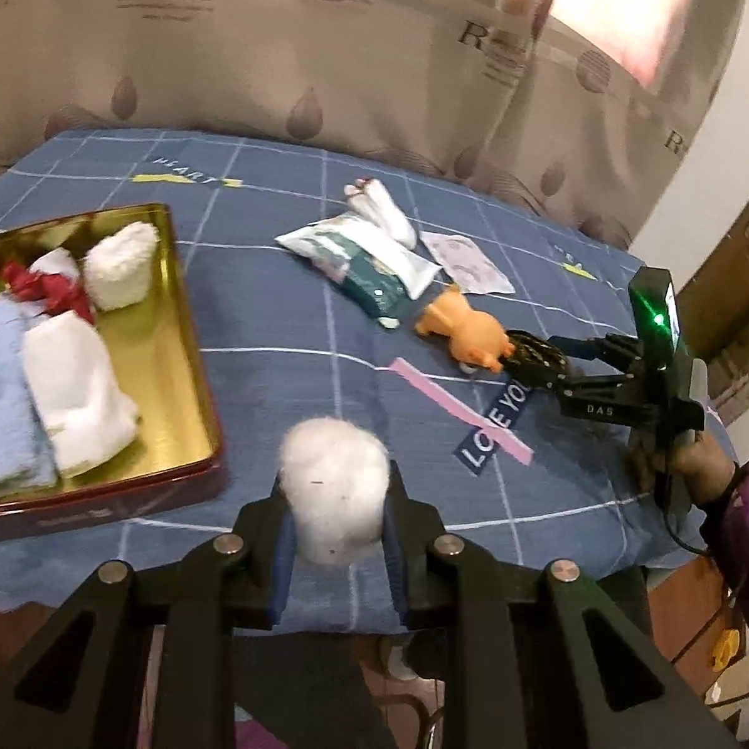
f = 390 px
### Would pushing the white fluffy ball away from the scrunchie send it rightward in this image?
no

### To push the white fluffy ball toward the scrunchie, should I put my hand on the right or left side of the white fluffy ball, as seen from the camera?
left

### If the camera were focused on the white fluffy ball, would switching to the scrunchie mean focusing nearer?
no

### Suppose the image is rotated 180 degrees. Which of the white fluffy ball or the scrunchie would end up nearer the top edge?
the white fluffy ball

